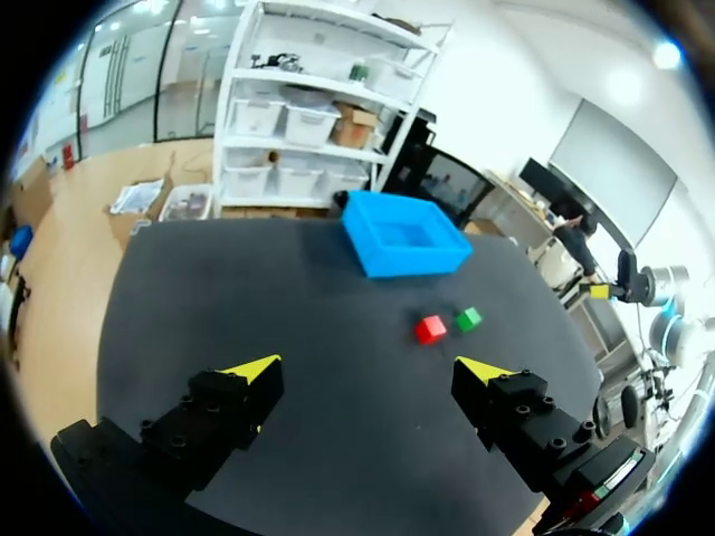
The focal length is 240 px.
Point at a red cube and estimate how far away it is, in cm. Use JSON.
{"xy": [430, 328], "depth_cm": 32.7}
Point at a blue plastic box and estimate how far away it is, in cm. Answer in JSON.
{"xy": [400, 235], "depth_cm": 51.7}
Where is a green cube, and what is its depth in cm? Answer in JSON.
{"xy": [470, 318], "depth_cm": 37.3}
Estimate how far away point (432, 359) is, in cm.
32.5
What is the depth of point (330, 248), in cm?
40.8
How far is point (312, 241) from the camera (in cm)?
40.3
